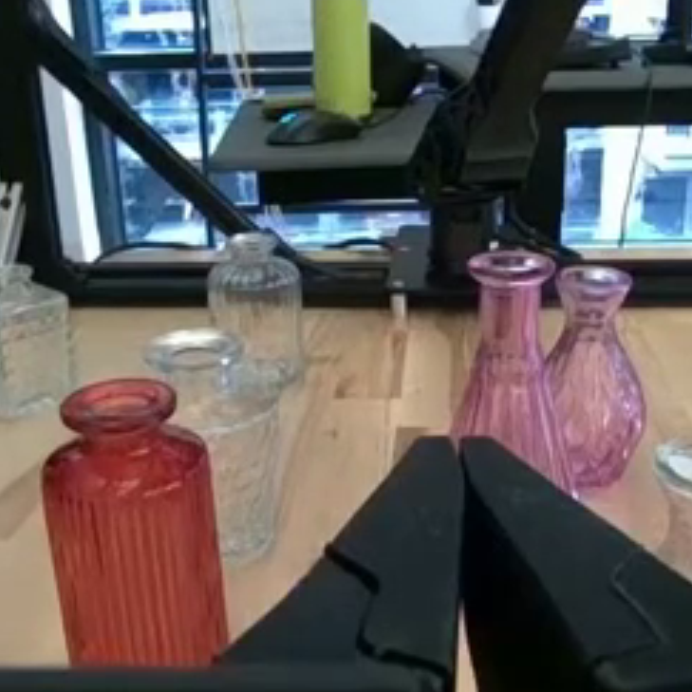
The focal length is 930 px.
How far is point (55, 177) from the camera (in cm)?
76.5
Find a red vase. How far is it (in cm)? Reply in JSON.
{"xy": [123, 482], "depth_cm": 27.3}
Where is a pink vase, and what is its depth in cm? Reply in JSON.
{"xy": [599, 400], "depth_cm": 46.9}
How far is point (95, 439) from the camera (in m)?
0.274
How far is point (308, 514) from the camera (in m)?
0.465
